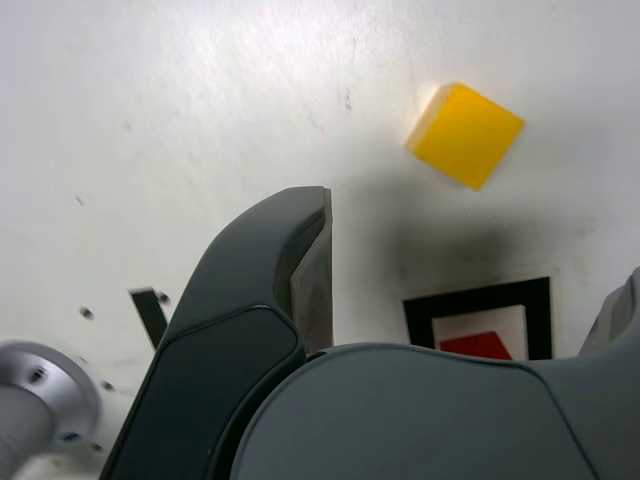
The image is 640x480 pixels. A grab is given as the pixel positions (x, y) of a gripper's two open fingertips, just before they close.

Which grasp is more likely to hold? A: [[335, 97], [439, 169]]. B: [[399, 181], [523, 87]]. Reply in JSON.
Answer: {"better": "B", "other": "finger_hits_object"}

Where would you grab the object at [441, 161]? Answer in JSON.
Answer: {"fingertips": [[407, 106], [503, 162]]}

